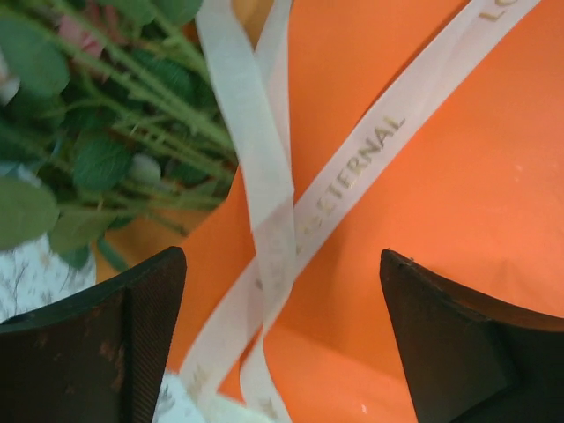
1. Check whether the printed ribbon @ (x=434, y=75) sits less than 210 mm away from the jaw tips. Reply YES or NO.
YES
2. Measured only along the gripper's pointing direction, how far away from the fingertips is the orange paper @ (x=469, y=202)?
About 33 mm.
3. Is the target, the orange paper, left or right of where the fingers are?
Right, no doubt.
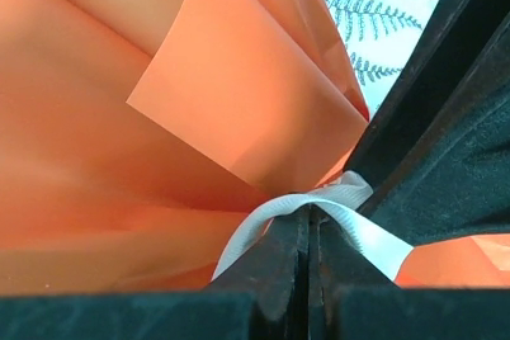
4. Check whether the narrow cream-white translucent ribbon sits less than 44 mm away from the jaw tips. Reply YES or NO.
YES
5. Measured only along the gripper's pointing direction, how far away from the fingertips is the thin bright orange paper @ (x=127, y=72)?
About 18 mm.
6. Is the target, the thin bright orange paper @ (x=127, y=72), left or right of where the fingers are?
Left, no doubt.
